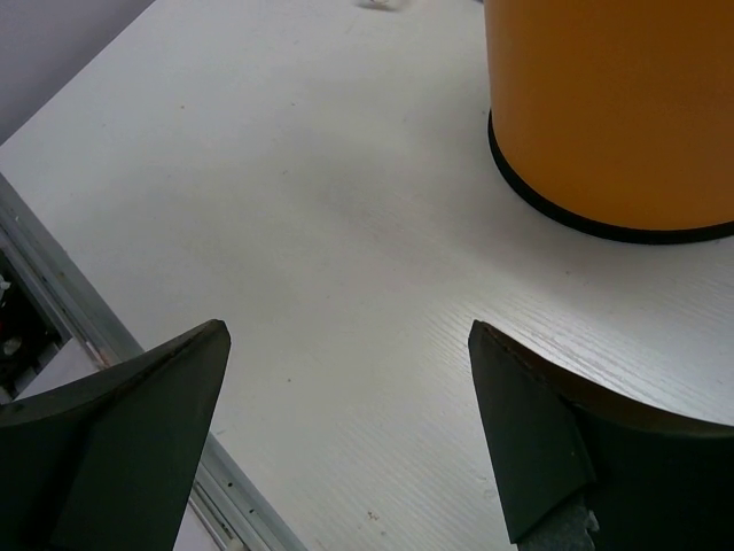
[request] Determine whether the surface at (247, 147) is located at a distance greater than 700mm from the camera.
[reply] no
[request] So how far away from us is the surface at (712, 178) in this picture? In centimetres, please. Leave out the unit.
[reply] 24
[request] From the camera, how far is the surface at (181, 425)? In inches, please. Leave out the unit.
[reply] 4
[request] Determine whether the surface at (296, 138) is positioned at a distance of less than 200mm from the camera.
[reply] no
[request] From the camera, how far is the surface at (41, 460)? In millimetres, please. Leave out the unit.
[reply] 65
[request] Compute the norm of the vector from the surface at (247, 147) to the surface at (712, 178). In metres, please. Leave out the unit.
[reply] 0.39
